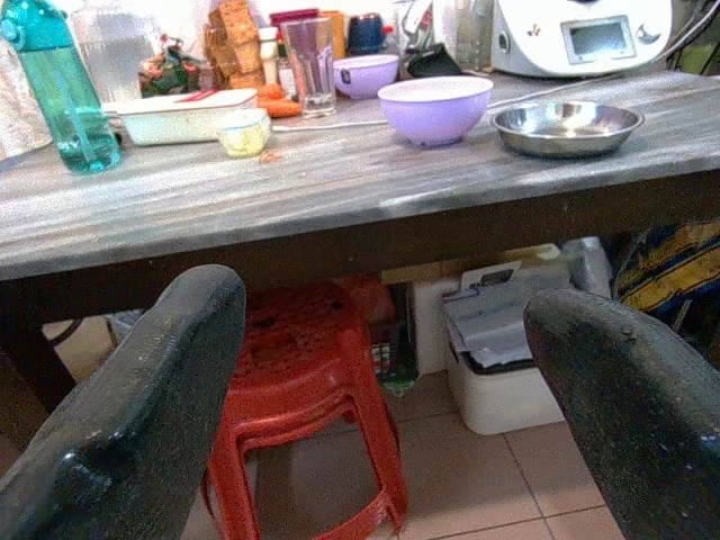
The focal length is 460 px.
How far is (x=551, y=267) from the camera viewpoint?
3.415 feet

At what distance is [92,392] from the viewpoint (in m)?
0.060

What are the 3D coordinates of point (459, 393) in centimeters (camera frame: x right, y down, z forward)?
(21.1, 27.2, 100.7)

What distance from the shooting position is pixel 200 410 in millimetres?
75

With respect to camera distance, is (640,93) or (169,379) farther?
(640,93)

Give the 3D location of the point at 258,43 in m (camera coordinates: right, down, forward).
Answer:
(-0.190, -0.409, 0.826)

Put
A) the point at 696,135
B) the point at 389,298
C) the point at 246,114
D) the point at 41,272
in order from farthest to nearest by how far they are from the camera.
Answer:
the point at 389,298
the point at 246,114
the point at 696,135
the point at 41,272

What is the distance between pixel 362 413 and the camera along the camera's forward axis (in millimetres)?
680

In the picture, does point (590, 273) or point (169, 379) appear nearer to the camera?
point (169, 379)

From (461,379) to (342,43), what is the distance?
0.710m

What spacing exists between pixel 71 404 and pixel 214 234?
1.160ft

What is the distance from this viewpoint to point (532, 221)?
439 mm

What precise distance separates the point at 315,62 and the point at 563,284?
711 millimetres

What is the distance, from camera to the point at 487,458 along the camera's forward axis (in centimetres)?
95.9

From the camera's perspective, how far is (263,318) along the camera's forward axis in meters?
0.706

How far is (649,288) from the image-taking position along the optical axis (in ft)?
3.038

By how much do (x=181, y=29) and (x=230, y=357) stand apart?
0.904 meters

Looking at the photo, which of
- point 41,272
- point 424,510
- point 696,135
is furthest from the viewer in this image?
point 424,510

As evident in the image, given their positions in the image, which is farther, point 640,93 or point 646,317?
point 640,93

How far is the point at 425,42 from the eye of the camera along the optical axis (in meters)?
0.901

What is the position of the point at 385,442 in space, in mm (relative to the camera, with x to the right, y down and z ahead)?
(35, 281, 742)

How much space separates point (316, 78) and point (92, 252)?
0.436m

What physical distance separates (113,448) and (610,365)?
7.3 centimetres
